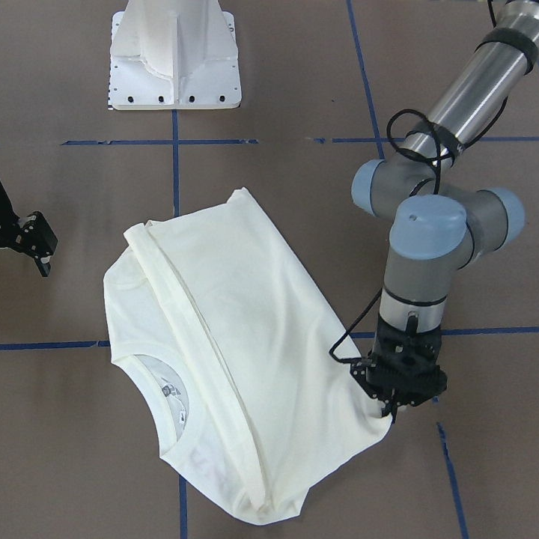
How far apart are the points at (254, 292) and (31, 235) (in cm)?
36.3
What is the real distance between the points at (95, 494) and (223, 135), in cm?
67.2
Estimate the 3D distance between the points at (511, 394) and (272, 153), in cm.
58.6
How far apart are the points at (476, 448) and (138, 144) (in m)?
0.776
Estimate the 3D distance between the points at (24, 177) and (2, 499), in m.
0.548
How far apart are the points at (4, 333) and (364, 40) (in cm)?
95.4
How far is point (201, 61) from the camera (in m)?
1.042
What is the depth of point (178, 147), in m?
0.993
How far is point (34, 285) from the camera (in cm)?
86.4
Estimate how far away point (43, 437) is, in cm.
76.3
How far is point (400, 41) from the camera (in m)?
1.137
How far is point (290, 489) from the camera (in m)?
0.728
